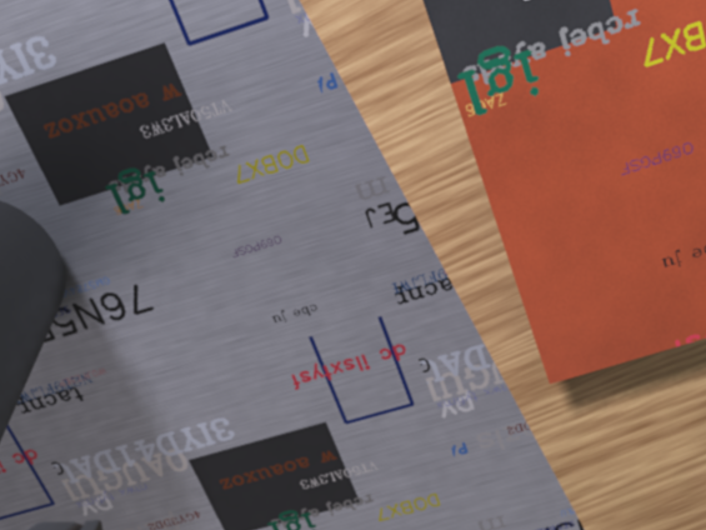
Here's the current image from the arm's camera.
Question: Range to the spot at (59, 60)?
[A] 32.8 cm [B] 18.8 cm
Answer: [A] 32.8 cm

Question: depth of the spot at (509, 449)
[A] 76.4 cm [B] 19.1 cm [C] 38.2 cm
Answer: [C] 38.2 cm

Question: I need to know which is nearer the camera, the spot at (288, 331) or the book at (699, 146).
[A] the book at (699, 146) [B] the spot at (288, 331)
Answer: [A] the book at (699, 146)

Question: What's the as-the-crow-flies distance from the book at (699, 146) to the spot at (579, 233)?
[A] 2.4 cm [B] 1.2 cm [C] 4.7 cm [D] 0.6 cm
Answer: [C] 4.7 cm

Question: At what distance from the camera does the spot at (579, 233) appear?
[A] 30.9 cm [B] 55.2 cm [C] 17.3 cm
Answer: [A] 30.9 cm

